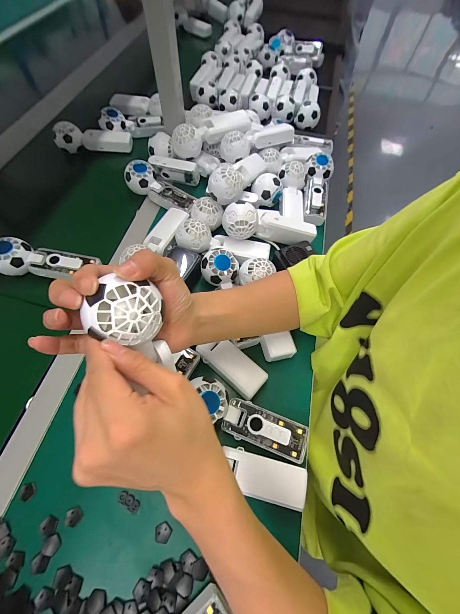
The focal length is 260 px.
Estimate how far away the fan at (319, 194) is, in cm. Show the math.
Endpoints: (320, 152), (315, 225)
Actual span: about 15.6 cm
Apparent span = sqrt((320 - 315)^2 + (225 - 152)^2) = 73 px
Distance from the camera = focal length * actual span / apparent span = 260 * 15.6 / 73 = 55.6 cm
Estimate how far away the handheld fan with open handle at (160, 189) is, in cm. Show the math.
Endpoints: (126, 166), (188, 211)
Actual span: about 15.7 cm
Apparent span = sqrt((188 - 126)^2 + (211 - 166)^2) = 77 px
Distance from the camera = focal length * actual span / apparent span = 260 * 15.7 / 77 = 53.0 cm
